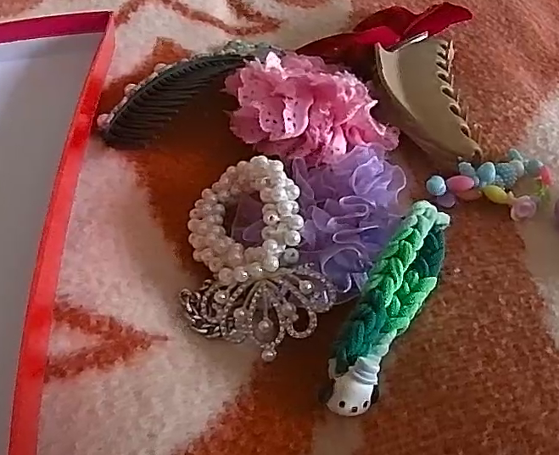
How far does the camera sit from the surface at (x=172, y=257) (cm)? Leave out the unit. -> 21.6
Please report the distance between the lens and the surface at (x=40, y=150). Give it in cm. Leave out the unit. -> 24.1
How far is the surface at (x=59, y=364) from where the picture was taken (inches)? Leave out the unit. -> 6.8
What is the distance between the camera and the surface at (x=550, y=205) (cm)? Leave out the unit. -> 23.6
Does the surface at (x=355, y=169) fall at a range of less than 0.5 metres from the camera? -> yes
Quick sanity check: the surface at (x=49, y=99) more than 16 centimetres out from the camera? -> yes
